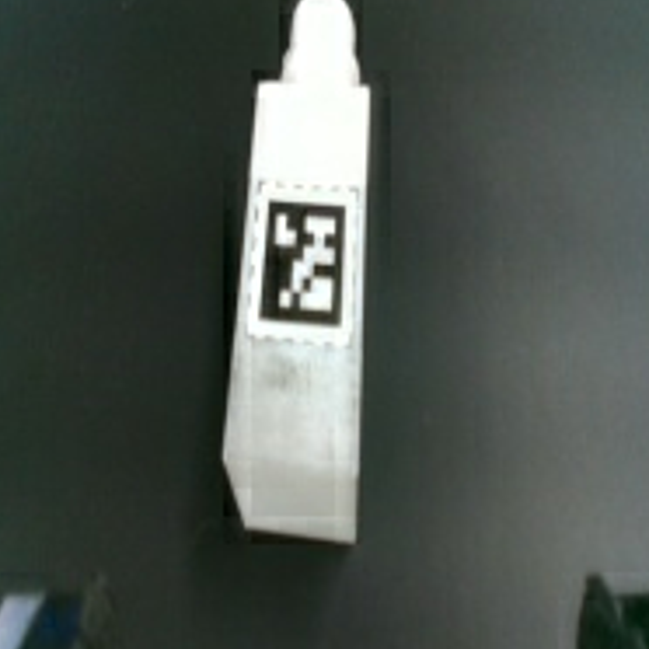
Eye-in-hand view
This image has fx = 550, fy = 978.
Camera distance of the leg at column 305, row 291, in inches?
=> ~5.2 in.
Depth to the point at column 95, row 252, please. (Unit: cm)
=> ~17.4 cm.
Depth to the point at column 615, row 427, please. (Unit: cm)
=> ~15.2 cm.
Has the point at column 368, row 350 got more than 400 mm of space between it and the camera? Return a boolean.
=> False
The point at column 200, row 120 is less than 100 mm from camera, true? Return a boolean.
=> False
